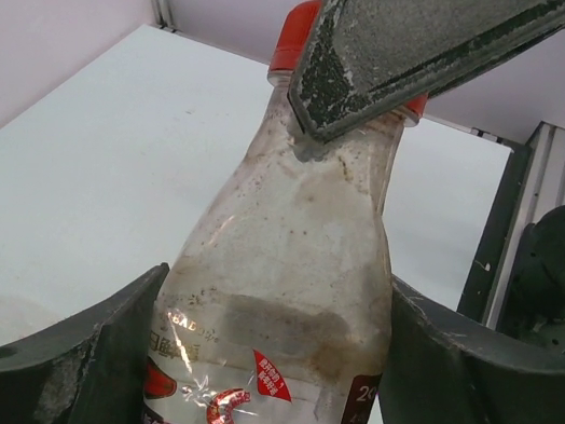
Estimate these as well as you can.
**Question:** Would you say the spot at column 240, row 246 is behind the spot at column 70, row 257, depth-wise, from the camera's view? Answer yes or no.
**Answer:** No.

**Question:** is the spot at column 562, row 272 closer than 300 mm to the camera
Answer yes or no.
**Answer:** No.

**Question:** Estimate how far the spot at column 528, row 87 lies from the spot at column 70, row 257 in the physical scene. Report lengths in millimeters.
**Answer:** 682

